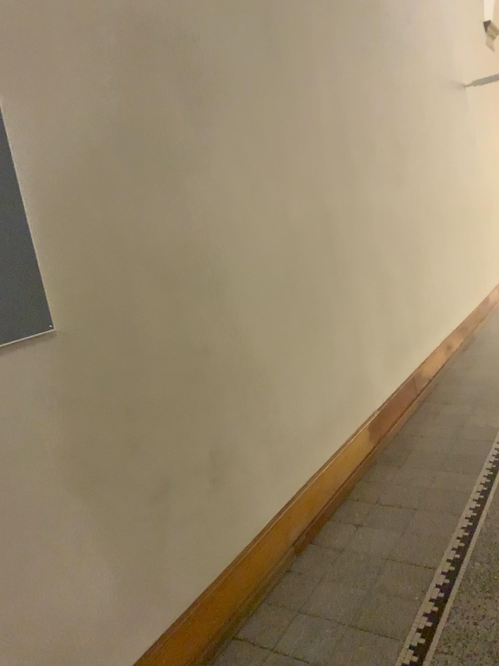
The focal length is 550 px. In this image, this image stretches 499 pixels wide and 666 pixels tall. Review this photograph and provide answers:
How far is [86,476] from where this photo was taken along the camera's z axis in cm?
152

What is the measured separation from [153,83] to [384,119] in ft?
7.44

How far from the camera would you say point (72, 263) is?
4.96ft

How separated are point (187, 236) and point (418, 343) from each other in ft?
8.75

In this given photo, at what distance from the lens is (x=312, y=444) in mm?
2631

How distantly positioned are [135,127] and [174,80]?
29 cm

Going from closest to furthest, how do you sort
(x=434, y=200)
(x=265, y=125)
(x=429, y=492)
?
(x=265, y=125) → (x=429, y=492) → (x=434, y=200)

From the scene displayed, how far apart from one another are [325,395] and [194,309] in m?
1.07

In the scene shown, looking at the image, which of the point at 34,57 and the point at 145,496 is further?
the point at 145,496

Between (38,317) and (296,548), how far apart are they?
1.56 metres

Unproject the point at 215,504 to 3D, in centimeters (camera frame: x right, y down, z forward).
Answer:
(-12, 66, 202)

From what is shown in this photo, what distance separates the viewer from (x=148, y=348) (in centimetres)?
175

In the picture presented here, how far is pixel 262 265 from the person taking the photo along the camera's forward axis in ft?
7.68

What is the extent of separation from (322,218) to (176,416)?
4.64 feet

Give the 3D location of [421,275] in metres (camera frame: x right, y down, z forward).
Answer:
(1.30, -0.38, 4.14)

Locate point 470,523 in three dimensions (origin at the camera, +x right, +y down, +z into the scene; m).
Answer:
(0.96, 0.85, 2.38)

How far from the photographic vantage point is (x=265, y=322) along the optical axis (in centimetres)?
234

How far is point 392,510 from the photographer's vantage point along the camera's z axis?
2.58m

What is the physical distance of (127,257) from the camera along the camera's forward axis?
1.69m

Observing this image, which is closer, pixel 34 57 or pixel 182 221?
pixel 34 57

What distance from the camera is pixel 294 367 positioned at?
251 centimetres

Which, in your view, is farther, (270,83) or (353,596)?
(270,83)

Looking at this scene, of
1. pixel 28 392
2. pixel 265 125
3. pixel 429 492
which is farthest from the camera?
pixel 429 492
